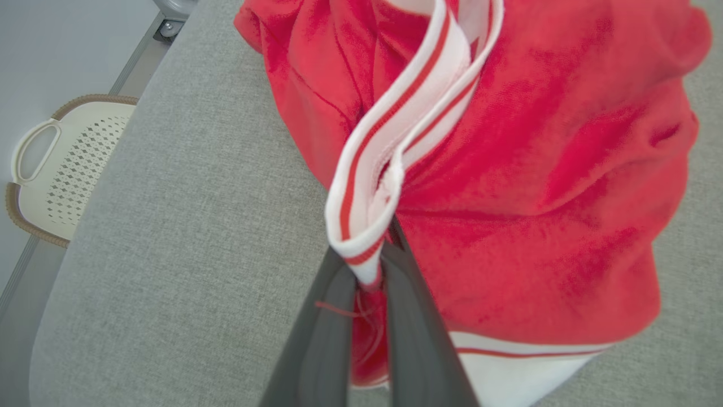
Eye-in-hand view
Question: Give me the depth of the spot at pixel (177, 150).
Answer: 0.172m

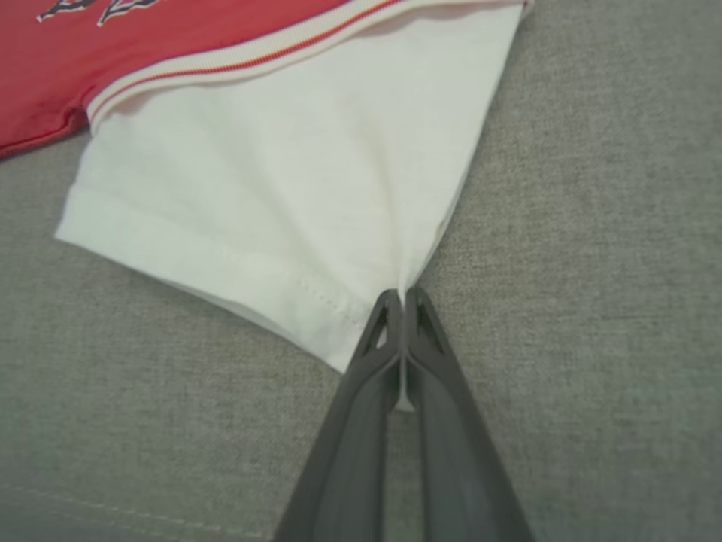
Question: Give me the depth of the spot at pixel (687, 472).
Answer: 0.065m

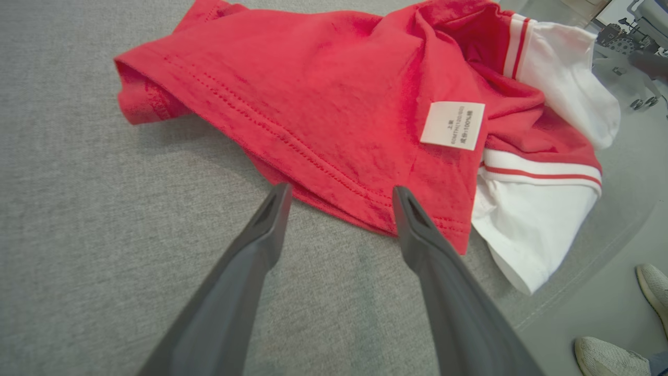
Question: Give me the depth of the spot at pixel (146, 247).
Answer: 0.104m

